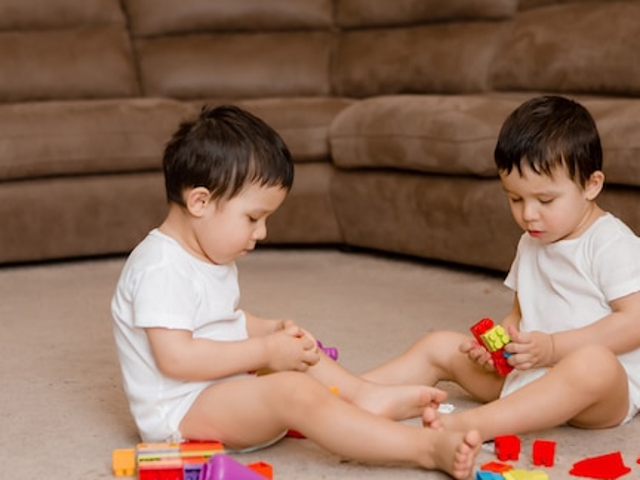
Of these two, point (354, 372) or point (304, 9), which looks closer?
point (354, 372)

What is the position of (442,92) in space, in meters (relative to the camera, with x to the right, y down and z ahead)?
(0.44, -0.53, 4.26)

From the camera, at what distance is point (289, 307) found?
307cm

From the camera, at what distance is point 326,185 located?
4.00 meters

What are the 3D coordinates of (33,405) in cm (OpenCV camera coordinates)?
(-53, 31, 220)

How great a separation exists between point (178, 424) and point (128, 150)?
2.11 meters

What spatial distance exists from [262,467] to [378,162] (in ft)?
6.90

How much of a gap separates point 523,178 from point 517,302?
11.2 inches

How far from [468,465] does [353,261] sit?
221 cm

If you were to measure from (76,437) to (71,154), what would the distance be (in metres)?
1.92

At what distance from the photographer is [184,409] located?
1.85 meters

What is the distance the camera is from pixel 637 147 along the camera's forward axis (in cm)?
290

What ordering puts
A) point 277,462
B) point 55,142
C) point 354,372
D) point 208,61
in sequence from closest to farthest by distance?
point 277,462 < point 354,372 < point 55,142 < point 208,61

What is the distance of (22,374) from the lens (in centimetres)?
244

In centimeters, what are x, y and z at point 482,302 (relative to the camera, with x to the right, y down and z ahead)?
(42, 16, 309)

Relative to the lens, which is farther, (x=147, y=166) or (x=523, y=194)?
(x=147, y=166)

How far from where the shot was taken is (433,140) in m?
3.48

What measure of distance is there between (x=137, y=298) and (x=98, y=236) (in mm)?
2099

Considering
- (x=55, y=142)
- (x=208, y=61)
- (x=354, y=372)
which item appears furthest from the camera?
(x=208, y=61)

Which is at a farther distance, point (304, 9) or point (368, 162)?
point (304, 9)

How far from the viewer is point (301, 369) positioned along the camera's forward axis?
187 centimetres

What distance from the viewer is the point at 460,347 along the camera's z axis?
2.10 metres

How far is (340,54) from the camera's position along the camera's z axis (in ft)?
15.3
